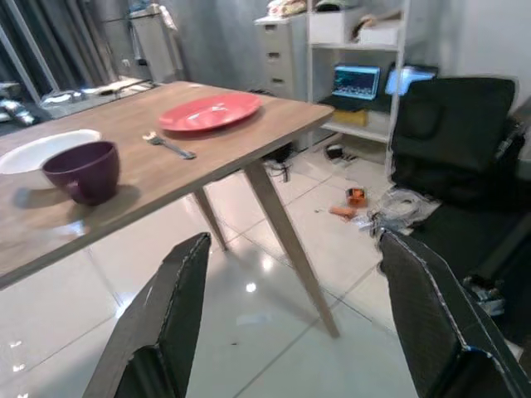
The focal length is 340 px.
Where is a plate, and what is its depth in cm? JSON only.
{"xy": [209, 111], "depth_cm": 75.2}
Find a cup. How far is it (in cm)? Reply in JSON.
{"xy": [81, 170], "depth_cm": 43.2}
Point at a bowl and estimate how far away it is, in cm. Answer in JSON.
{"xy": [32, 150], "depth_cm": 60.4}
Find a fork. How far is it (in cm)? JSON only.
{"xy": [170, 147], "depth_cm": 60.6}
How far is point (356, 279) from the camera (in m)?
1.120
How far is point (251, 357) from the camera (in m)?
0.941
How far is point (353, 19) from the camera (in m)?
1.514
